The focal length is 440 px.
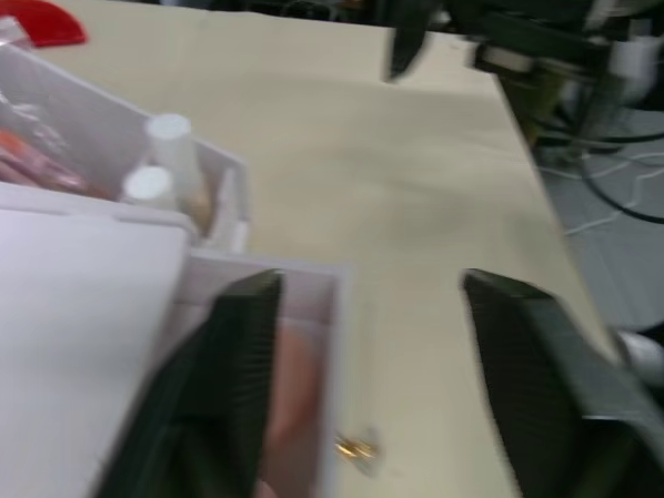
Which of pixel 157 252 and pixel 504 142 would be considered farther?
pixel 504 142

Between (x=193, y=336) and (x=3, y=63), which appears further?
(x=3, y=63)

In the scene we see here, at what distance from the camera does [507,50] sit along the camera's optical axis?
0.22m

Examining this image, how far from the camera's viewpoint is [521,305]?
7.3 centimetres

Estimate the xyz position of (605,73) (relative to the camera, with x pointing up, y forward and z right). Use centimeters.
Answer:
(7.9, 19.4, 12.3)

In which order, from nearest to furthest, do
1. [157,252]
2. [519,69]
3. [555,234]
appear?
[157,252]
[519,69]
[555,234]

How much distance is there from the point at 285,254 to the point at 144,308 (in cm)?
17.9

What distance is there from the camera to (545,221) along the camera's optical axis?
0.38 m

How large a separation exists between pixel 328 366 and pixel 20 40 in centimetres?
25.4

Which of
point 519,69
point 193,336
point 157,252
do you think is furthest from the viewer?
point 519,69

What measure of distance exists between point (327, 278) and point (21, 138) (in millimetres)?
213

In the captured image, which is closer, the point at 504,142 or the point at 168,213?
the point at 168,213

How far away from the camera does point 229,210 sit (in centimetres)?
28.0

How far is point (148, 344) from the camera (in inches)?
5.75

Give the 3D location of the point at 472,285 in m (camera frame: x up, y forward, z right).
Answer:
(-0.008, 0.095, 0.030)

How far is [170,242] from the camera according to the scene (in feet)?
0.58

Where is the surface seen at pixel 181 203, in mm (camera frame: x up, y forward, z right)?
(26, 251, -87)

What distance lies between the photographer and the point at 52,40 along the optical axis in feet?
1.69

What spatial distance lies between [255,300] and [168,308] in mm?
95

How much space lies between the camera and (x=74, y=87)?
0.26 metres

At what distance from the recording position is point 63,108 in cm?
26.8

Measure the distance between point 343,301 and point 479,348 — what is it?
0.10 metres

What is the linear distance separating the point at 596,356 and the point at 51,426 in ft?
0.46
